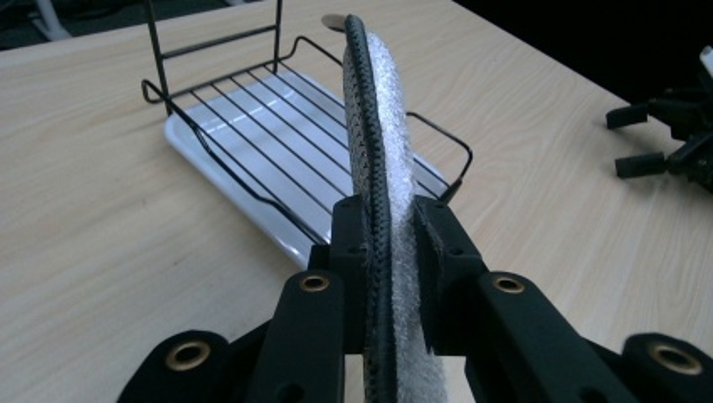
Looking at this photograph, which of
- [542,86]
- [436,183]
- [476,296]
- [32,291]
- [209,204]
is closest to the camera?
[476,296]

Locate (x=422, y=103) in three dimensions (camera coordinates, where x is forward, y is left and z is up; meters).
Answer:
(0.397, -0.072, 0.107)

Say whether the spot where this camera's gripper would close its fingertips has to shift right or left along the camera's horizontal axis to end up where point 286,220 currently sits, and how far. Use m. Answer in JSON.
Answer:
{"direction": "left", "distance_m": 0.058}

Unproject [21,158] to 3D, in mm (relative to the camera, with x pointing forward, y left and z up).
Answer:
(243, 225, 29)

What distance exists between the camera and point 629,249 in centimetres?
32.8

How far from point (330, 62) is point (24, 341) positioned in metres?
0.342

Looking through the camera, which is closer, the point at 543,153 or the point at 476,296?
the point at 476,296

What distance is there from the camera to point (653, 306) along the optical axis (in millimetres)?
292

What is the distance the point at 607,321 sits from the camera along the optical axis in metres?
0.273

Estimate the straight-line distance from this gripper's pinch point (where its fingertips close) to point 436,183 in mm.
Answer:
178

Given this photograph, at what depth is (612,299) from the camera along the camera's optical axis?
0.287m

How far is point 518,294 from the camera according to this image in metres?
0.068

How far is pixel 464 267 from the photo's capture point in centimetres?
7.7

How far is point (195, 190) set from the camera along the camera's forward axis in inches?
10.17

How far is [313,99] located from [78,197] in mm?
194

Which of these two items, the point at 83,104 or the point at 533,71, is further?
the point at 533,71

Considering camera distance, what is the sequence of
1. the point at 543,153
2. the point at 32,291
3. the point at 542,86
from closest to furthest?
the point at 32,291
the point at 543,153
the point at 542,86

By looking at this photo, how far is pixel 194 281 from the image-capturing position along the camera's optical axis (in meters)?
0.219

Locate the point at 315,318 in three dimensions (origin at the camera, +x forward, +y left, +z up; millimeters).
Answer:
(62, 7, -20)

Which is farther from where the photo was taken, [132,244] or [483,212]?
[483,212]

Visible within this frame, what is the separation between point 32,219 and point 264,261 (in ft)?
0.462

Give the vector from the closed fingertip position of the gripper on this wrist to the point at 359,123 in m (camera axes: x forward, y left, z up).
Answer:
(0.002, 0.009, 0.032)

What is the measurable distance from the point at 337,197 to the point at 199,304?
0.400 feet

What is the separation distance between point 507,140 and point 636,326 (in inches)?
8.07

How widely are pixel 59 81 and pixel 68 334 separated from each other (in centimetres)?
21.9

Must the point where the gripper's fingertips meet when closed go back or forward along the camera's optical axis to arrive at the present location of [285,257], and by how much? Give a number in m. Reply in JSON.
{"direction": "forward", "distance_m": 0.129}

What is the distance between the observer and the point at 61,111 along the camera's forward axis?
276mm
